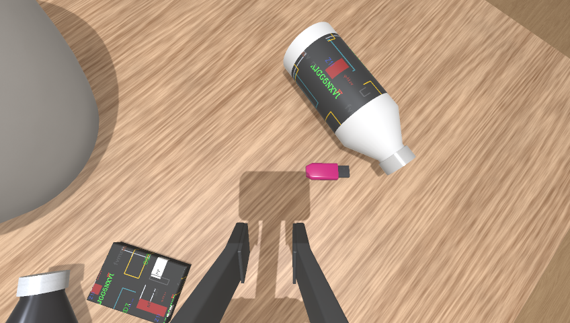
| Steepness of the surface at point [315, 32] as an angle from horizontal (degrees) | 2 |
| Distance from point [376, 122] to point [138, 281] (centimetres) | 24.2 |
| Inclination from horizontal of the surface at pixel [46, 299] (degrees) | 53 |
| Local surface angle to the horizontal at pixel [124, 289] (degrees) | 0 |
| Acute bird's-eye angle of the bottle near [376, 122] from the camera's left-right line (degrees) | 56 |
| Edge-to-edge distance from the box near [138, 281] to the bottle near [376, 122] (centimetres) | 17.9 |
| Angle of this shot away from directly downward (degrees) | 15 |
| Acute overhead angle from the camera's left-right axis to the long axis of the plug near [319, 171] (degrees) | 0 |
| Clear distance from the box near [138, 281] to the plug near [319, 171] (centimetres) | 13.5 |
